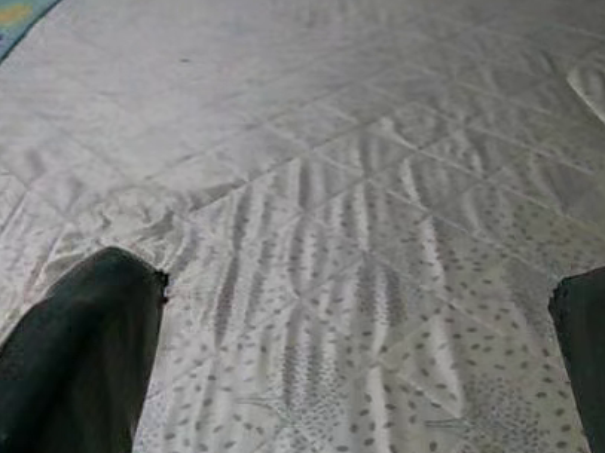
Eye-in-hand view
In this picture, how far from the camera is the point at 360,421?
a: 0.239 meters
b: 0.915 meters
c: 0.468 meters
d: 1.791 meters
c
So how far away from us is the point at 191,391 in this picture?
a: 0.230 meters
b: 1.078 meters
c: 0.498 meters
c
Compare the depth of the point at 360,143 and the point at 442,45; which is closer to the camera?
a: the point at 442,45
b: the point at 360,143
b
